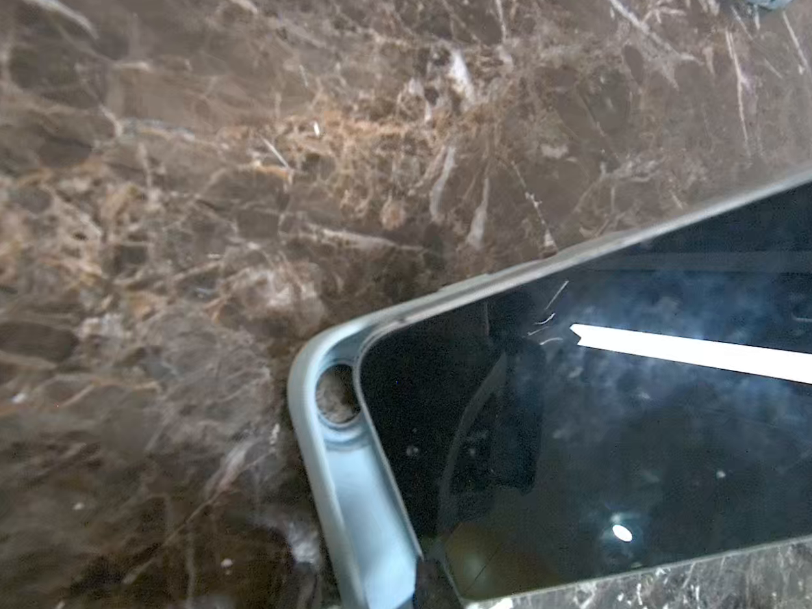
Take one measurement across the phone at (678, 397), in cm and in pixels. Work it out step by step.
Real span ≈ 6.7 cm
Endpoints: (633, 233), (721, 553)
Apparent span = √((721 − 633)² + (553 − 233)²) = 332 px
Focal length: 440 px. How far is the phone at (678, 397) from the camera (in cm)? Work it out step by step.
Distance = focal length × real span / apparent span = 440 × 6.7 / 332 = 8.9 cm
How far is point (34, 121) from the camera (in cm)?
7.9
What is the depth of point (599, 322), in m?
0.09
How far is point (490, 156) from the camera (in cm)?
14.1
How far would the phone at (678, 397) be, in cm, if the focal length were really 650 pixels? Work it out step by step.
Distance = focal length × real span / apparent span = 650 × 6.7 / 332 = 13.1 cm
